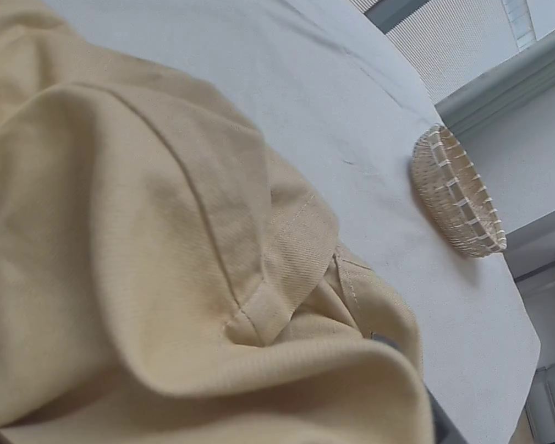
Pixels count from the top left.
(1) Tell me the distance from the camera to the spot at (526, 125).
Solution: 51.1 inches.
(2) Can you tell me which is farther away, the spot at (429, 350) or the spot at (491, 162)?
Solution: The spot at (491, 162) is the farther one.
(3) Of the two, the spot at (500, 422) and the spot at (400, 109), which one is farther back?
Solution: The spot at (400, 109) is the farther one.
(4) distance from camera to the spot at (323, 160)?
Solution: That's 11.6 inches.
(5) What's the range from the camera to the spot at (452, 246)?
Solution: About 16.4 inches from the camera.
